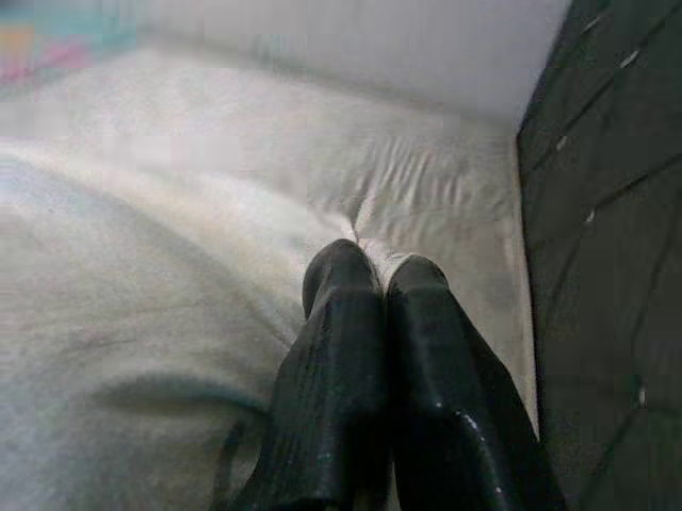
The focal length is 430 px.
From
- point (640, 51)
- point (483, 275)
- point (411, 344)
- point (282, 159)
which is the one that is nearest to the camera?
point (411, 344)

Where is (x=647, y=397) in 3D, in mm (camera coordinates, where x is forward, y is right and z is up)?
(375, 264, -128)

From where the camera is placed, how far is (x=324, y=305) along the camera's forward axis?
0.07 m

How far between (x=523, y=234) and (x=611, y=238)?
328 millimetres

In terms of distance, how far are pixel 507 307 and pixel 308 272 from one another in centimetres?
67.3

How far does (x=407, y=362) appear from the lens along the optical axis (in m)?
0.06

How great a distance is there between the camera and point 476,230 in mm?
838

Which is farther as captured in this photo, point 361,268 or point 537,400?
point 537,400

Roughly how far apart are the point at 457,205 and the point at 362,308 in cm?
85.8

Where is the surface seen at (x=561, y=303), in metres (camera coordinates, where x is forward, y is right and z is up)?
(0.599, 0.302, -0.075)

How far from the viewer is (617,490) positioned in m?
0.38

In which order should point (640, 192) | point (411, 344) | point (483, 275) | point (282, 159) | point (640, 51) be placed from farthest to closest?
1. point (282, 159)
2. point (483, 275)
3. point (640, 51)
4. point (640, 192)
5. point (411, 344)

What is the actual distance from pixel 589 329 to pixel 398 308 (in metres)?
0.52

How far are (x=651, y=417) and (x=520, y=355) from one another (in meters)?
0.27

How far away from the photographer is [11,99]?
3.127 ft

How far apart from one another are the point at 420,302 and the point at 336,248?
0.03m

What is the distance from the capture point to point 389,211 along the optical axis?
0.84 meters

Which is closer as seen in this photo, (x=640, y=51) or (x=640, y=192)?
(x=640, y=192)

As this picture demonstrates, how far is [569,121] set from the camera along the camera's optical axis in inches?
30.34

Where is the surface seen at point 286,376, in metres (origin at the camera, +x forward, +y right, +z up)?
(0.064, -0.009, -0.019)

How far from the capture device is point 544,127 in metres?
0.92

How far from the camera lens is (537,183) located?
84.8 cm

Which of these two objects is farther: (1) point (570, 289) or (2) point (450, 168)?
(2) point (450, 168)
